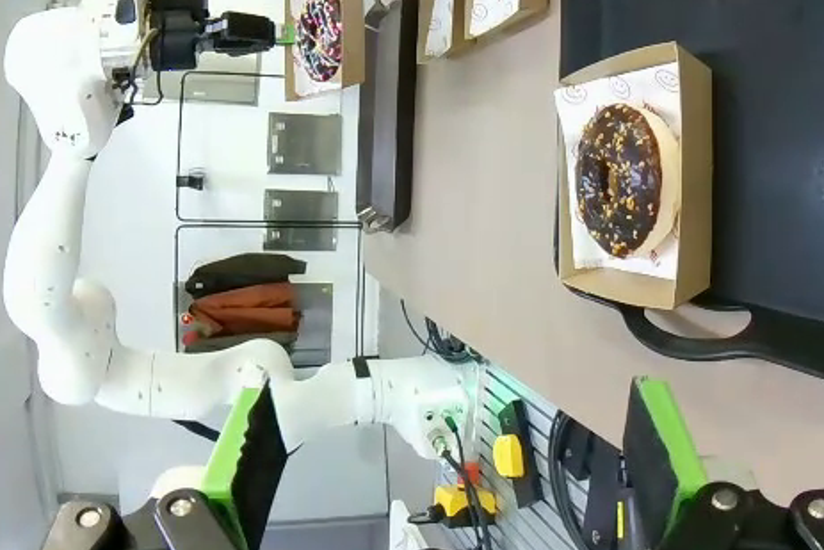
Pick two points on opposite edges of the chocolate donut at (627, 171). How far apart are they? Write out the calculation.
Actual size: about 9.1 cm
Edge pixels: (626, 105), (626, 257)
Size in the image = 257 - 105 = 152 px
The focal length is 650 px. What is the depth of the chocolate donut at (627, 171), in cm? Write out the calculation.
Depth = focal length * actual size / size in the image = 650 * 9.1 / 152 = 38.9 cm
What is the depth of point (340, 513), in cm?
448.7
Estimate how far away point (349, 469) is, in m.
4.472
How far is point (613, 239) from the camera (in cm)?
38.2
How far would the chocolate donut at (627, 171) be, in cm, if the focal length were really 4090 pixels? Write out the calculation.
Depth = focal length * actual size / size in the image = 4090 * 9.1 / 152 = 244.9 cm
